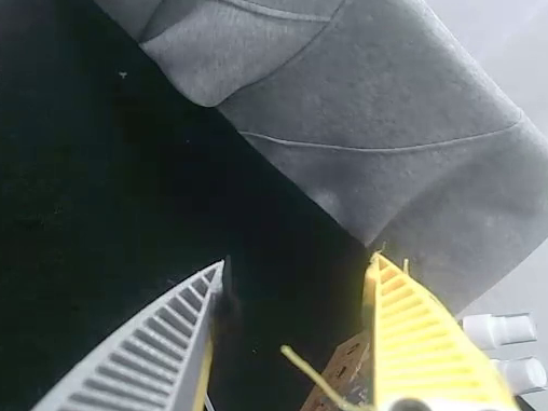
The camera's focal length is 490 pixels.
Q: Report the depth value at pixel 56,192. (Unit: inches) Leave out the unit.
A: 11.9
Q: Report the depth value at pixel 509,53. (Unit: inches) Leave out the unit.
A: 46.9
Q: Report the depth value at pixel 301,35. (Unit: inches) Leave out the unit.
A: 14.3
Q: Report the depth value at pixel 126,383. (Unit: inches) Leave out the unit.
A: 3.4
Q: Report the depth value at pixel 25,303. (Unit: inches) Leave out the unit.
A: 9.9
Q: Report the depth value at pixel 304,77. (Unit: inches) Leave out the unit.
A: 15.9
